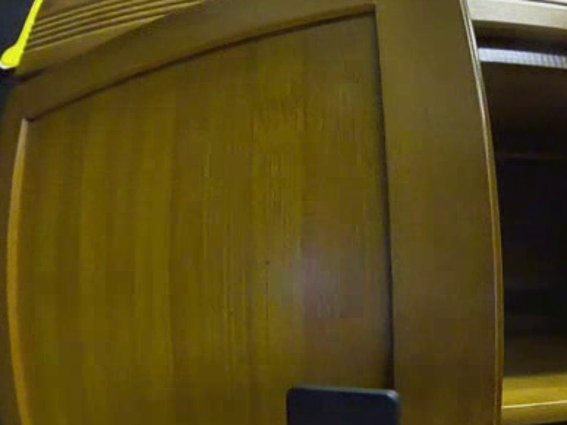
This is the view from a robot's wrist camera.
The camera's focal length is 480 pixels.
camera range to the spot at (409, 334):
0.139m
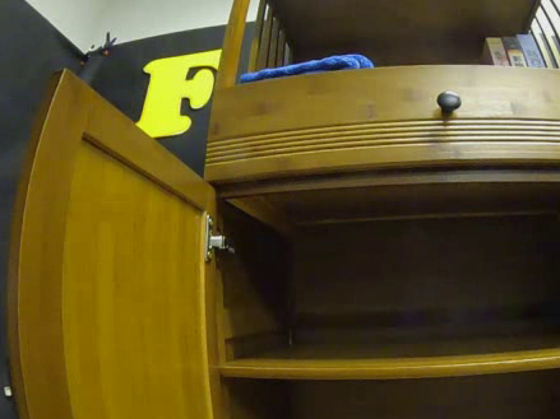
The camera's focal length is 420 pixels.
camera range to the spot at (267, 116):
0.491m
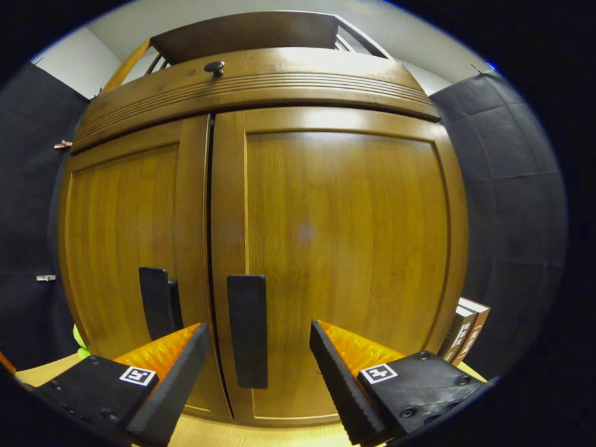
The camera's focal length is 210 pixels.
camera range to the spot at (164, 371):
0.060m
